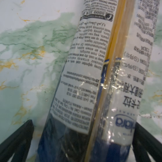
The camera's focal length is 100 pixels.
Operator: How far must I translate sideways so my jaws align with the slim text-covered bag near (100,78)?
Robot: Right: 0.6 inches.
